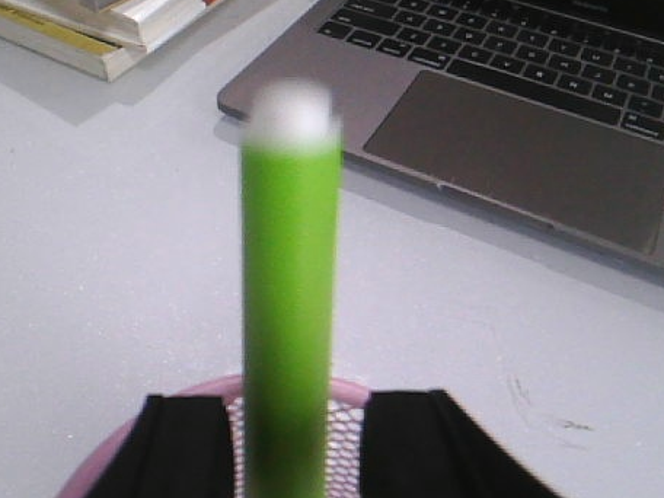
**How far off is the spot at (x=236, y=297) from whoever took this picture? Use centimetres.**
29.1

**How far off is the spot at (x=503, y=114) from whoever took this picture? Use centimetres.**
38.4

**How far off is the spot at (x=248, y=251) from whoever took this picture? Use centimetres.**
9.5

**How far off is the spot at (x=294, y=159) from whoever took this picture? Use centimetres.**
8.8

**How far off is the spot at (x=224, y=351) from whoever took this picture? Use centimetres.**
27.2

**How far off is the spot at (x=262, y=25) from whoever took this picture? Use centimetres.**
44.4

**Say how far the spot at (x=236, y=297) is from the spot at (x=503, y=114). Use centimetres.**
18.2

